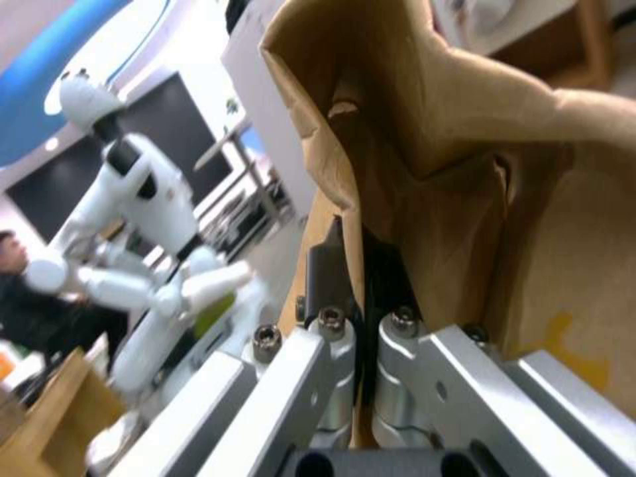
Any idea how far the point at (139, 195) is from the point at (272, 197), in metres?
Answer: roughly 1.802 metres
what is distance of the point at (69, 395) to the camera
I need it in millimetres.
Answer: 1282 millimetres.
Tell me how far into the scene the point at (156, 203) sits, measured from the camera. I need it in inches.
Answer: Its depth is about 46.3 inches.
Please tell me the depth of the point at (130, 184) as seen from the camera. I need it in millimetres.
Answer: Roughly 1073 millimetres.
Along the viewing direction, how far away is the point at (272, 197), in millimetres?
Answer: That's 2917 millimetres.
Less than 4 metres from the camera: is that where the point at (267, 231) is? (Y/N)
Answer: Y
